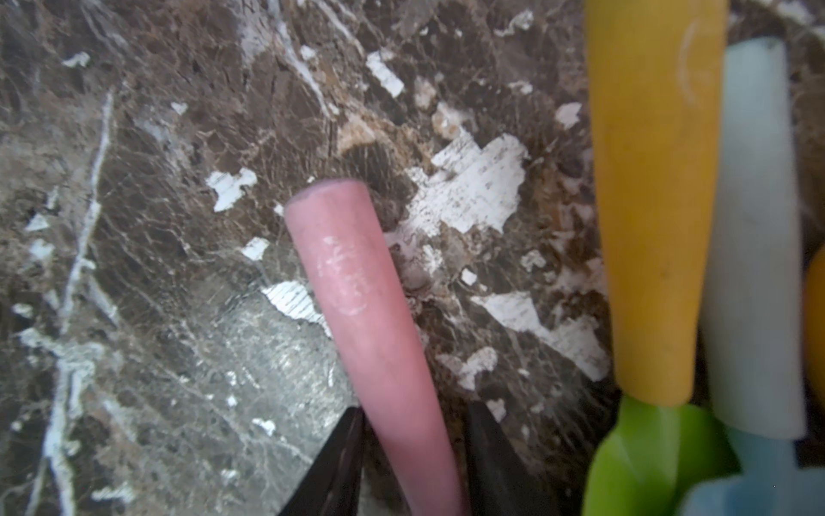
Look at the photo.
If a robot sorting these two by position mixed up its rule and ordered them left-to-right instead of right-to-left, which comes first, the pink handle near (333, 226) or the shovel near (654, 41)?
the pink handle

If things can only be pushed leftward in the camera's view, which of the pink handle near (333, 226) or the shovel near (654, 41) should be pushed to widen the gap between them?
the pink handle

